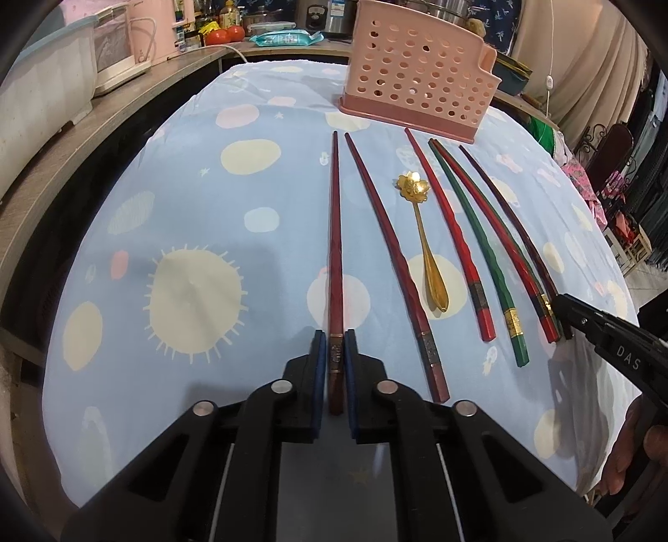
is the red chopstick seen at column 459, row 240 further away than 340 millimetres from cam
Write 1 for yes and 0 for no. 0
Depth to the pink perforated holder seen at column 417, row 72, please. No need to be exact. 206 millimetres
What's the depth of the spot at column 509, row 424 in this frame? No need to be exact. 105 millimetres
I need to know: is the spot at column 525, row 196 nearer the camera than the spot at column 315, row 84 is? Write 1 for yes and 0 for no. 1
